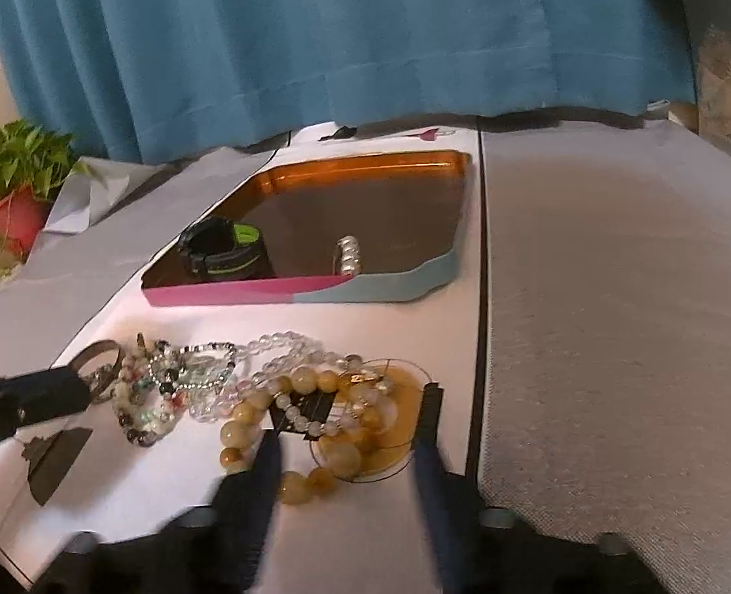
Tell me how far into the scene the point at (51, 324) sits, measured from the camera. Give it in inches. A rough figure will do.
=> about 13in
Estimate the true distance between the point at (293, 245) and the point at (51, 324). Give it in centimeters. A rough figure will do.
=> about 27cm
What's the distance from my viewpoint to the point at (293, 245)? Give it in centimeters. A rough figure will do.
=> about 32cm
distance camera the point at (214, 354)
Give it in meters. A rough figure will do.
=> about 0.22m
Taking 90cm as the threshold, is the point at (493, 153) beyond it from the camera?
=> no
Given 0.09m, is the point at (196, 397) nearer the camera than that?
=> no
